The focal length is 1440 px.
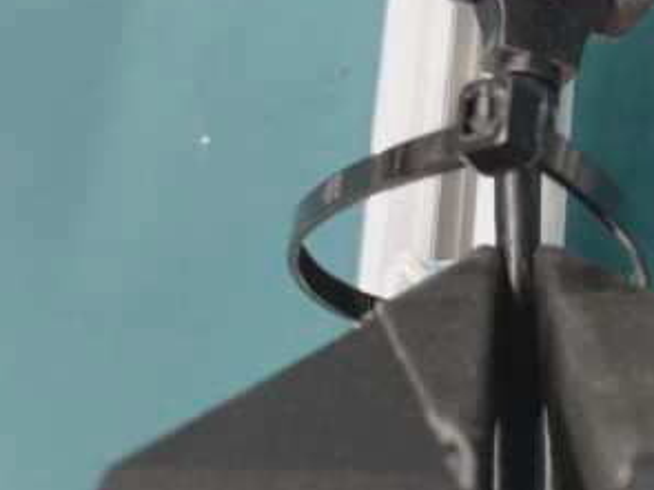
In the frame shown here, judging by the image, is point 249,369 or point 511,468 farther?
point 249,369

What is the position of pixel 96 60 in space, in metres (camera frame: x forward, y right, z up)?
(0.251, -0.039, 0.031)

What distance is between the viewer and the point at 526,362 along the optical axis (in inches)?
5.30

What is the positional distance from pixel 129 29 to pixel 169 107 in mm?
16

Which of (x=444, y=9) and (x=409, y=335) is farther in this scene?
(x=444, y=9)

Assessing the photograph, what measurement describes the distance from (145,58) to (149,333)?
48 mm

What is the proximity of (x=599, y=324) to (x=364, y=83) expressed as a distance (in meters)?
0.13

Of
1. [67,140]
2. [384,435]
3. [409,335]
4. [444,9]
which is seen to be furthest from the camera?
[67,140]

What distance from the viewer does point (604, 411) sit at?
10.3 cm

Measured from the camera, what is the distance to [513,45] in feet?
0.49

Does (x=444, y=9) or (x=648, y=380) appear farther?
(x=444, y=9)

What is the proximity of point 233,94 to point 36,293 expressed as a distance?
4.7cm

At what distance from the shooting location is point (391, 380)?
0.367ft

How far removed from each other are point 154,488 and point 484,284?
0.176ft

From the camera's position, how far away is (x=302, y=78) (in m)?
0.25

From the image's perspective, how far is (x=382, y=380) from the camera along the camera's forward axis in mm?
112

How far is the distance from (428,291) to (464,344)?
0.054 ft

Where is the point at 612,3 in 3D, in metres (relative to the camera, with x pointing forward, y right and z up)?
(0.161, 0.032, 0.027)

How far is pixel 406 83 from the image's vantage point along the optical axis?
217 mm

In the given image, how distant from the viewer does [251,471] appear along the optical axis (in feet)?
0.31

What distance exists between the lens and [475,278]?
14.0 cm

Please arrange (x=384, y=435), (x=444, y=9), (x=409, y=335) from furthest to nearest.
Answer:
(x=444, y=9) → (x=409, y=335) → (x=384, y=435)

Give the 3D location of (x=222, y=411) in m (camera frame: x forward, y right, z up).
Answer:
(0.106, -0.008, -0.012)
